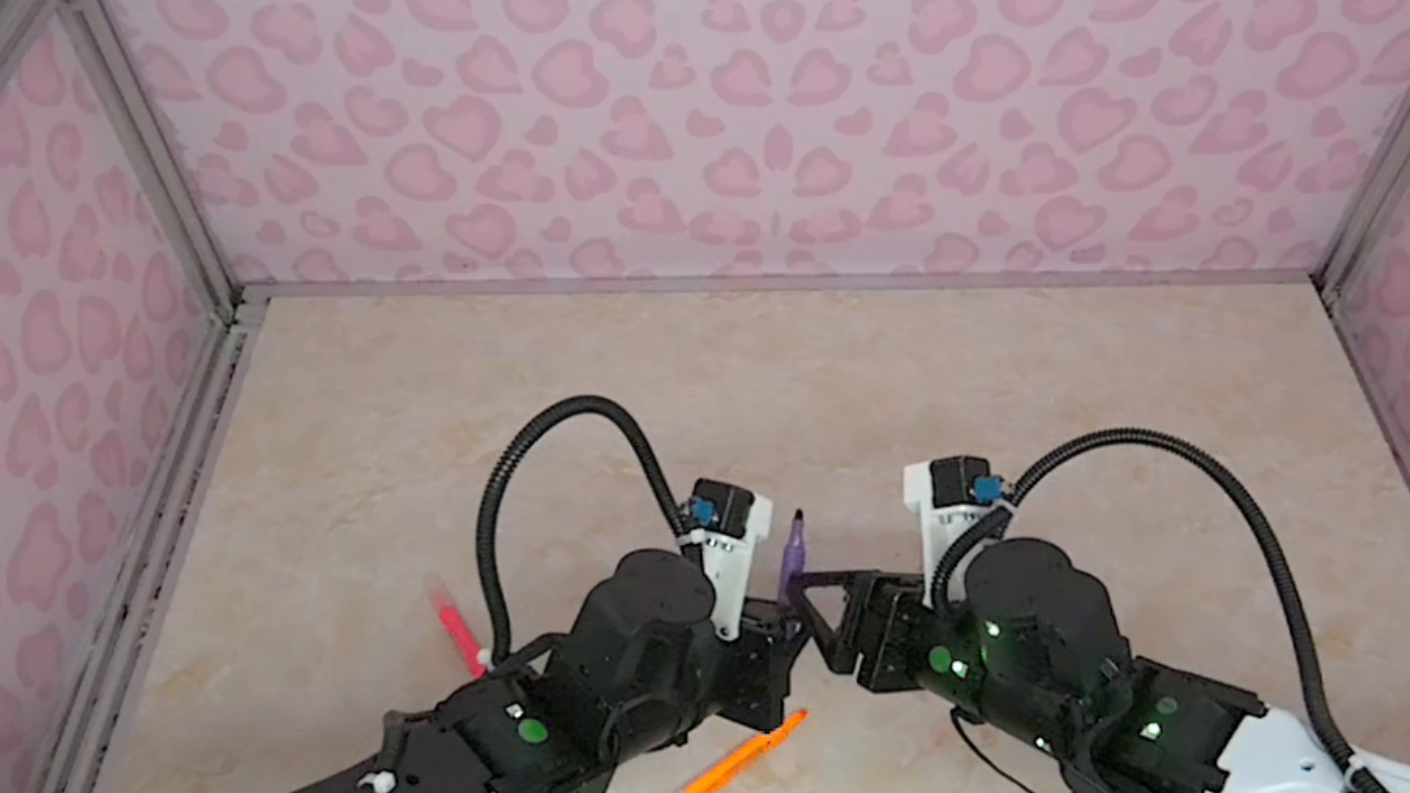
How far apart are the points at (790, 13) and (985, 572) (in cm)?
60.4
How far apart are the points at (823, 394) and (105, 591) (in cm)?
68.8
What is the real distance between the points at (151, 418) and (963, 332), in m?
0.816
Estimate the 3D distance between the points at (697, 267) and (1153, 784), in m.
0.788
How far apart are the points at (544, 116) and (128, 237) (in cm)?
41.2
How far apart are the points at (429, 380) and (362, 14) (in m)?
0.351
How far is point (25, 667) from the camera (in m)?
0.944
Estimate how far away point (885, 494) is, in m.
1.063
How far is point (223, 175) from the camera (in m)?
1.153
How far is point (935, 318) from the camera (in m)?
1.209
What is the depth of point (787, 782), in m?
0.896
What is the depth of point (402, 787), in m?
0.538
